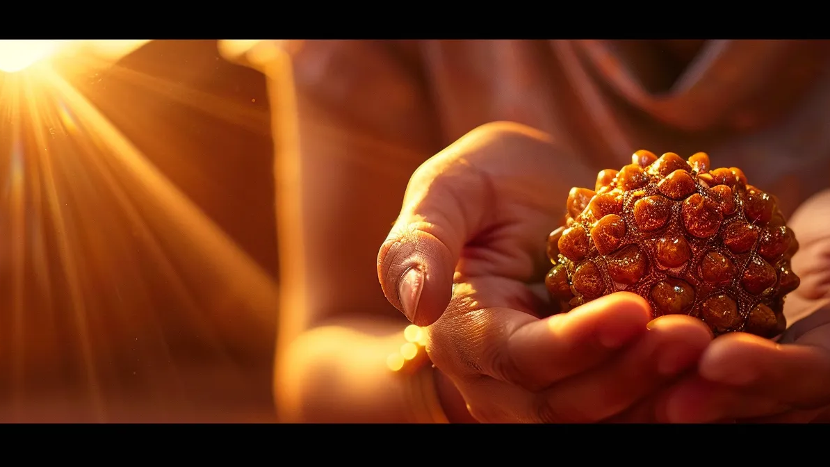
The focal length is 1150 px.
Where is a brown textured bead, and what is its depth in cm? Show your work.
Position in the image: (678, 243)
Edge pixels: (563, 223), (787, 263)
Size in the image = √((787 − 563)² + (263 − 223)²) = 228 px
True size ≈ 8.0 cm
Depth = focal length × true size ÷ size in the image = 1150 × 8.0 ÷ 228 = 40.4 cm
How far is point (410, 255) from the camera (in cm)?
37.2
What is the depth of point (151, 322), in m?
0.513
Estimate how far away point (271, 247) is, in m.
0.542
